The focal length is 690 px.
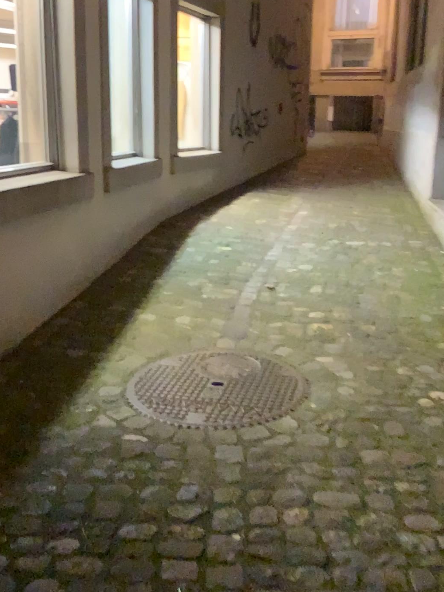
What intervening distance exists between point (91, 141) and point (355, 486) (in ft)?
7.93

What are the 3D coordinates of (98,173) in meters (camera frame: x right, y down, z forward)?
(-0.68, -0.68, 3.78)

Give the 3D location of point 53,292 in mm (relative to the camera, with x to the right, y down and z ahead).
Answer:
(-823, -17, 3374)

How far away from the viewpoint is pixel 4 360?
2.88m

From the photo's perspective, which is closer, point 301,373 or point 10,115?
point 301,373

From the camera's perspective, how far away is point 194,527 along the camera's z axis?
72.9 inches

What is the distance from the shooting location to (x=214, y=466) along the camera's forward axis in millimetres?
2131

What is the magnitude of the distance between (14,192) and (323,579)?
6.60ft

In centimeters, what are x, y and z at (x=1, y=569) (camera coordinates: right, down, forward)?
(-54, 67, 173)

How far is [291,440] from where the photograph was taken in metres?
2.28

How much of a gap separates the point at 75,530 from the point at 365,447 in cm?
94

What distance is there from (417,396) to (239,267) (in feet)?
5.96

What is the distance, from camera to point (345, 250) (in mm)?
4479

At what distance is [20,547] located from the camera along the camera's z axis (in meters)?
1.81

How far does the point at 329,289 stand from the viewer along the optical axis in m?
3.76

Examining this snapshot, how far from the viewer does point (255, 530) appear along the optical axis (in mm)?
1834

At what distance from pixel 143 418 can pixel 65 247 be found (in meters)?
1.34

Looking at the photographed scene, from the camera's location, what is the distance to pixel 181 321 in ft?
11.0

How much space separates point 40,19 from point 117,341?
1.72 m
